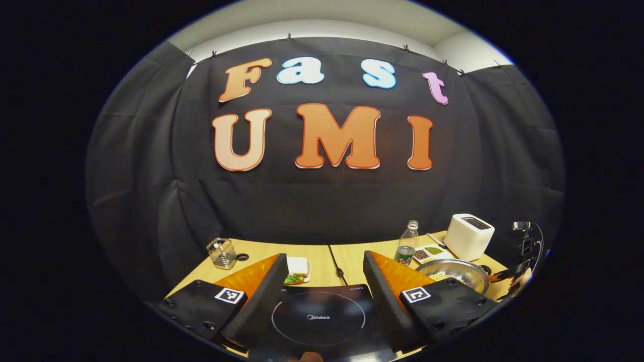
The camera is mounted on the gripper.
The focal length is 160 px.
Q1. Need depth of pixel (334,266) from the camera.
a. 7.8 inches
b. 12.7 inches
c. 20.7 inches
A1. c

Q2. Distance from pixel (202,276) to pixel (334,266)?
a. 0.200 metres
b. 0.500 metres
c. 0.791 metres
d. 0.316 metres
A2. b

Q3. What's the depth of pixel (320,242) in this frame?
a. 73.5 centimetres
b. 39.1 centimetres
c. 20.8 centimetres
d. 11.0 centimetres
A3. a

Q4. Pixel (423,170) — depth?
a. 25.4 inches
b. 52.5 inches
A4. a

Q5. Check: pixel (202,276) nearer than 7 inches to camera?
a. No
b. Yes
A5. a

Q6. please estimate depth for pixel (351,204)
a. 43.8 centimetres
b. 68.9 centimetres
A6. b

